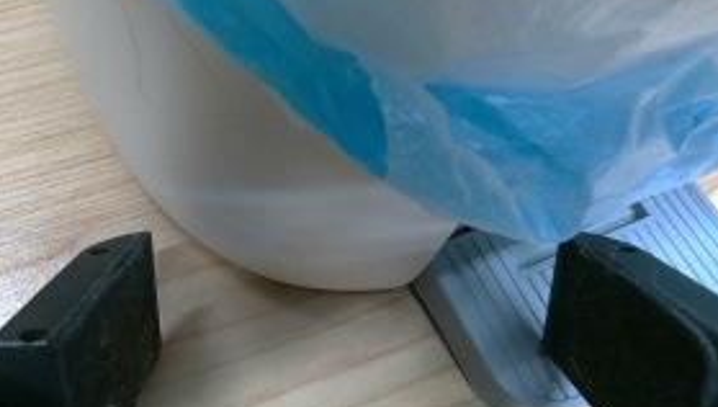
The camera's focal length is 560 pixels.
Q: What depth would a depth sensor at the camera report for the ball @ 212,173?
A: not in frame
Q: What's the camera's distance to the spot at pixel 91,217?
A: 4.4 inches
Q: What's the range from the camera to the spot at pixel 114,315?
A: 2.8 inches
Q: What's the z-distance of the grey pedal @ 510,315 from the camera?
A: 4.3 inches
